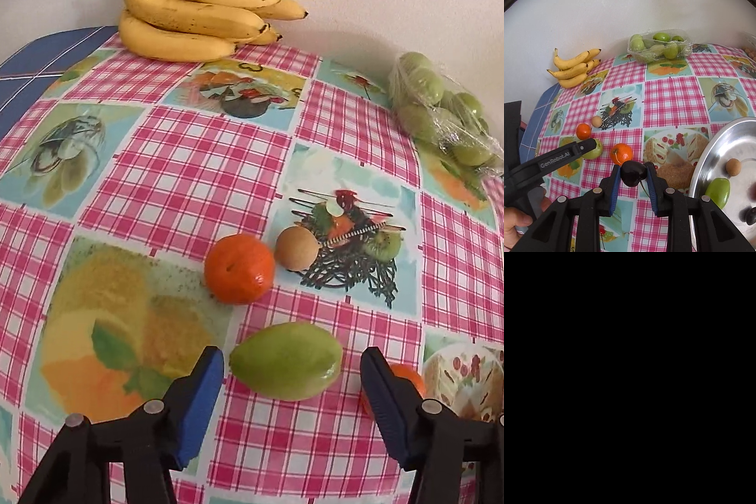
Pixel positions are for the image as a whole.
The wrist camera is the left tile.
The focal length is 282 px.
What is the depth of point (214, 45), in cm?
20.9
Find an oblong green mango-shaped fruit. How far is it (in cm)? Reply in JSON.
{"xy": [286, 367], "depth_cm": 12.1}
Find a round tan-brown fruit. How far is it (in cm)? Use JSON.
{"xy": [297, 249], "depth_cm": 15.8}
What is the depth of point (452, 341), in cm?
18.9
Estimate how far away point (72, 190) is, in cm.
14.9
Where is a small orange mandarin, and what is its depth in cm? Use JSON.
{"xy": [238, 268], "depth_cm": 13.5}
